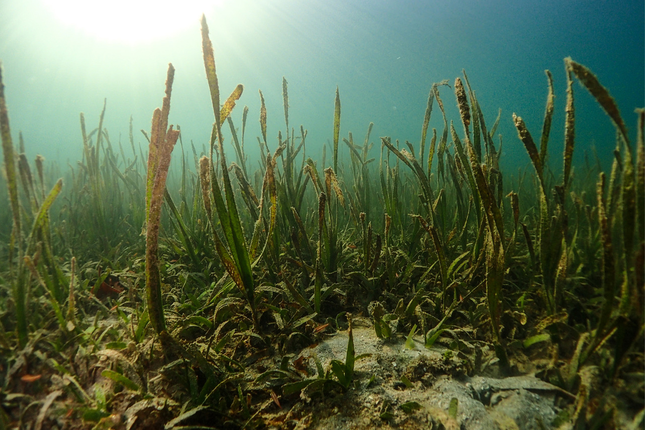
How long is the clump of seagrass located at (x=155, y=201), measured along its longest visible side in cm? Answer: 47.0 cm
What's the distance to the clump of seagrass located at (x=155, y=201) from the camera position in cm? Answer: 54.5 cm
